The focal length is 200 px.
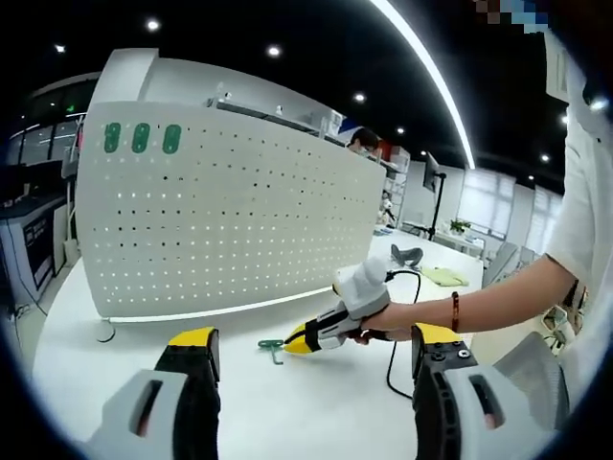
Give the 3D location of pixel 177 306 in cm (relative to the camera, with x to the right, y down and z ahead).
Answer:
(-24.8, 13.2, 29.8)

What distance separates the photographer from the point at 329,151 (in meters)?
0.41

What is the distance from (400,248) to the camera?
3.911 ft

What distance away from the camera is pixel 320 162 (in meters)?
0.41

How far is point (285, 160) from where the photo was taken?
0.35m

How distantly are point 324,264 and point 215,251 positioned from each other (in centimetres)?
27.6

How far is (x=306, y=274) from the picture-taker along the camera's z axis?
48.2 centimetres

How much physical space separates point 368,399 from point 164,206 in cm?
42.2

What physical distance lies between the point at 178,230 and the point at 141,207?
7.5 cm

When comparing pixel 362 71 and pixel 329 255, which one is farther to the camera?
pixel 362 71

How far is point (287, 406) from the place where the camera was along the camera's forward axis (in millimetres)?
196

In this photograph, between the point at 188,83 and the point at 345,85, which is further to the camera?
the point at 345,85

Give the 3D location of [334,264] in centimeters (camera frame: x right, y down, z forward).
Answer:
(6.2, 8.1, 53.8)

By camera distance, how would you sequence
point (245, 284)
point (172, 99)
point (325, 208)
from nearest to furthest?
point (245, 284) < point (325, 208) < point (172, 99)

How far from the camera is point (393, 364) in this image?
0.964 feet

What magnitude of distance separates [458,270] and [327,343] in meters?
1.05

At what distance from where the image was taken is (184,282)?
11.72 inches

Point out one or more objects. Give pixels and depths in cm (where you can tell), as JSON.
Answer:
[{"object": "black cable", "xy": [391, 364]}, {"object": "small green hook", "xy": [271, 347], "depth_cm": 30.3}, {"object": "yellow-green cloth", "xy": [444, 276], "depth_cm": 78.5}, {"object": "white pegboard mounting plate", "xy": [220, 211], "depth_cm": 30.9}, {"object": "white table", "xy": [287, 402], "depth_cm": 20.3}]
